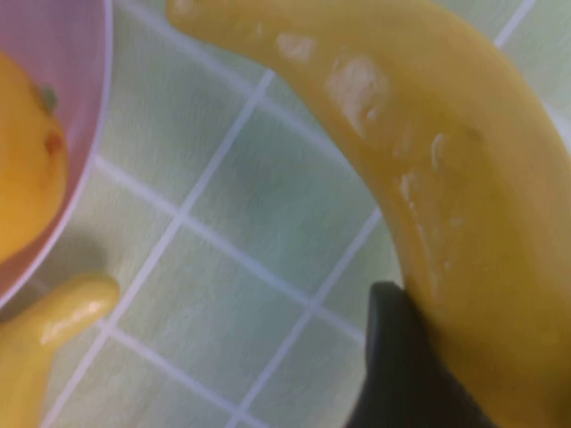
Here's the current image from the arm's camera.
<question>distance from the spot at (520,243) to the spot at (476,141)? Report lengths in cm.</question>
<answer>1.8</answer>
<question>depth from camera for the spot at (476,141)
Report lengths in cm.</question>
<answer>9.0</answer>
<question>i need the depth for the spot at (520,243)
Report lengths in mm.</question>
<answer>89</answer>
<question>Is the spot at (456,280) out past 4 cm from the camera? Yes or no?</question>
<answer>Yes</answer>
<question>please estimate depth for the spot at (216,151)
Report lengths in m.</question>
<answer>0.162</answer>
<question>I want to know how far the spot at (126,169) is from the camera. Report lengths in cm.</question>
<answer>16.3</answer>
